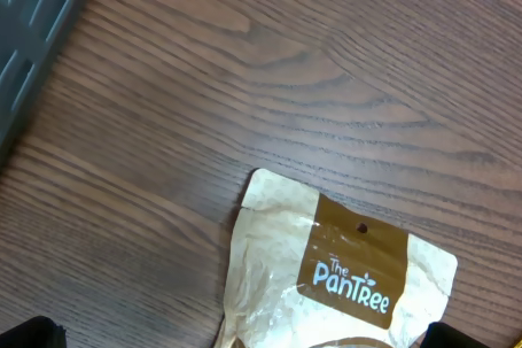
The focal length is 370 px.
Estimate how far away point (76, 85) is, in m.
0.222
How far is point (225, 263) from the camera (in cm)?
23.9
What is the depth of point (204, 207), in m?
0.235
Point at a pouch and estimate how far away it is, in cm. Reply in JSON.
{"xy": [351, 276], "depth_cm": 21.8}
